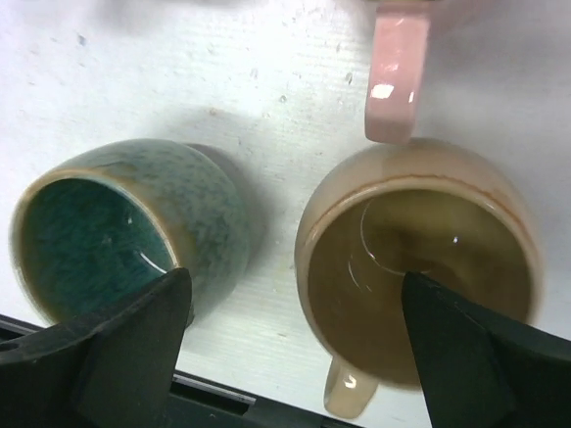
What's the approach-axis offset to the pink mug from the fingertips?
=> 3 cm
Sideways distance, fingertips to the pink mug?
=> right by 3 cm
